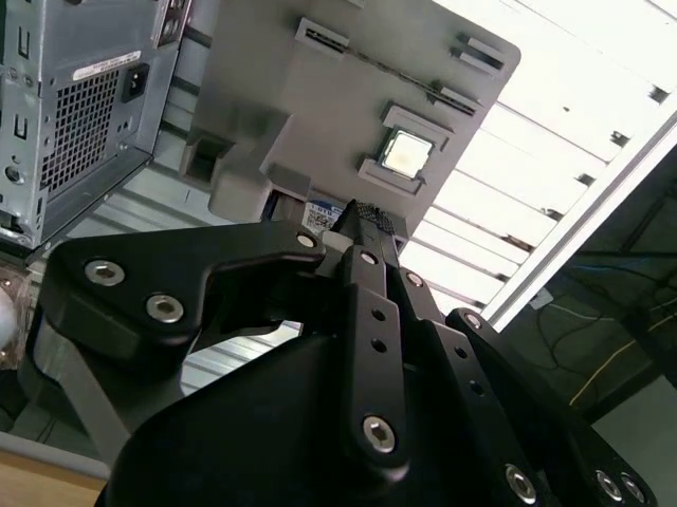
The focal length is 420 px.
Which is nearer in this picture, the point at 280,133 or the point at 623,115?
the point at 280,133

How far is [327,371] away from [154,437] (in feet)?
0.117

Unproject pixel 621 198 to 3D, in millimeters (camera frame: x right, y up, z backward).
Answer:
(257, 47, -374)

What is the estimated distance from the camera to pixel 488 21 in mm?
306

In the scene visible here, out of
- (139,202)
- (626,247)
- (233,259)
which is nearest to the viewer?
(233,259)

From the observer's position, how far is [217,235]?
10.1 centimetres

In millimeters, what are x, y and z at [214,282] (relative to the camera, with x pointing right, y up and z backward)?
(-27, -7, -91)

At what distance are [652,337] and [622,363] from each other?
0.287 meters

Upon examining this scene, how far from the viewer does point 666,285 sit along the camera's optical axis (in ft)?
4.461

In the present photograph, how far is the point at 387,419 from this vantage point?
6.9 cm

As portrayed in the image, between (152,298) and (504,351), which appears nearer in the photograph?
(152,298)

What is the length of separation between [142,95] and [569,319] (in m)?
1.568

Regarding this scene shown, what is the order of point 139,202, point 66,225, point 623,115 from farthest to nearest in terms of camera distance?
point 139,202
point 623,115
point 66,225

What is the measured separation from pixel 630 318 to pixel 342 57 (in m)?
1.573

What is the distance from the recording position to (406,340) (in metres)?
0.111

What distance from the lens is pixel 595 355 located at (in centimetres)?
158.1

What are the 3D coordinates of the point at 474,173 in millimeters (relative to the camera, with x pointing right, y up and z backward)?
(121, 68, -369)

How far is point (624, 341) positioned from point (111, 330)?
6.139 feet

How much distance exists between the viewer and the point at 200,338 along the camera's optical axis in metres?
0.094

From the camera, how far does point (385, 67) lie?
0.317m

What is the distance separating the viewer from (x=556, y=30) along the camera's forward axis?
0.308 m

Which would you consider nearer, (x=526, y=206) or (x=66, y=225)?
(x=66, y=225)

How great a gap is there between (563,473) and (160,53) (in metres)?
0.316
